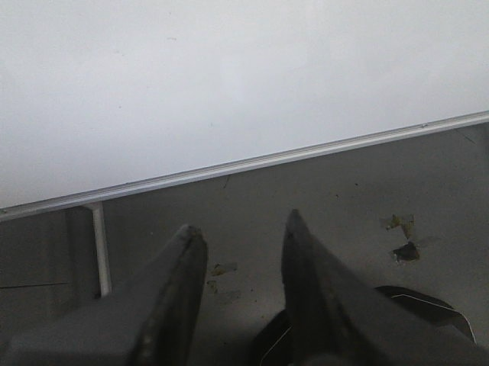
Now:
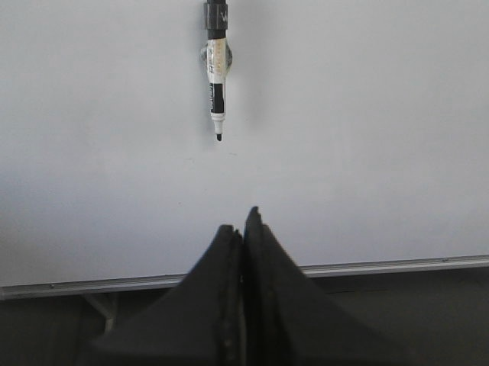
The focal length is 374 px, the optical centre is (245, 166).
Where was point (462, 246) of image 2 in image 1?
[444, 110]
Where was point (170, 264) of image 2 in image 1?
[127, 172]
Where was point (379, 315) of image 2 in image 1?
[355, 169]
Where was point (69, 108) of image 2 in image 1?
out of view
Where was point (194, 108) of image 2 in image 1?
out of view
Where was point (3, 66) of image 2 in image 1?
out of view
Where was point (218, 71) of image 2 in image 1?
out of view
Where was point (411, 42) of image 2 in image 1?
out of view
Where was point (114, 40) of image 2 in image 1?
out of view
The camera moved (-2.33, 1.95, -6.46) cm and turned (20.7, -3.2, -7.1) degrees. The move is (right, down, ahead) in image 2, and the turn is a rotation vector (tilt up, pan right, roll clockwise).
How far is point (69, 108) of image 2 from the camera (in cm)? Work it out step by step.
In image 1: out of view, so can't triangulate
Depth by eye ~ 36.9 cm
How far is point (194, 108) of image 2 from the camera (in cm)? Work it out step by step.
In image 1: out of view, so can't triangulate
Depth by eye ~ 37.8 cm
